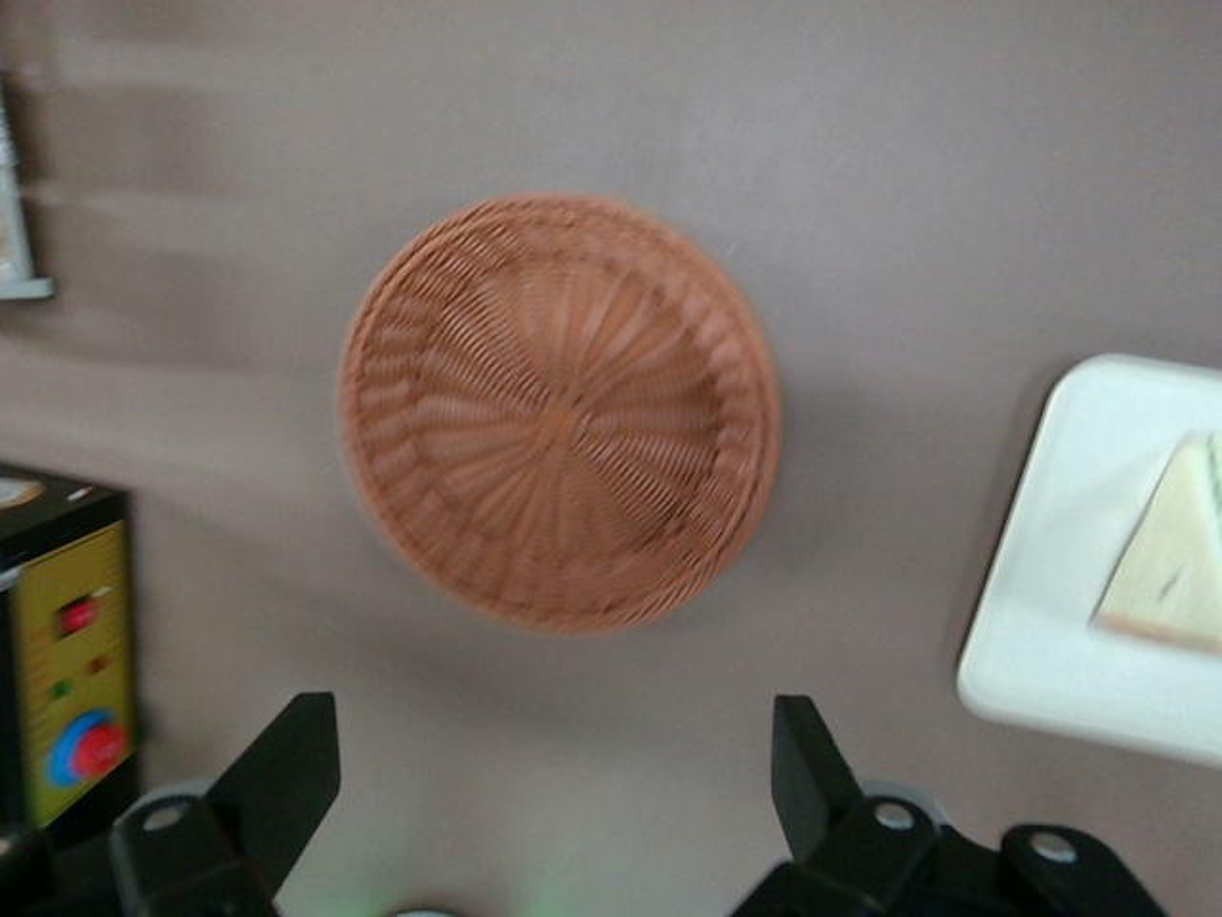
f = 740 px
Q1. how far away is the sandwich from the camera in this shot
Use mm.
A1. Approx. 502 millimetres

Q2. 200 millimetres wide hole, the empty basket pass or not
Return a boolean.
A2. False

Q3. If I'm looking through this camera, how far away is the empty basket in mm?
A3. Approx. 524 millimetres

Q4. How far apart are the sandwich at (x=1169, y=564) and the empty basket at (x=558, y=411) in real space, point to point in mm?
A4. Approx. 432 millimetres

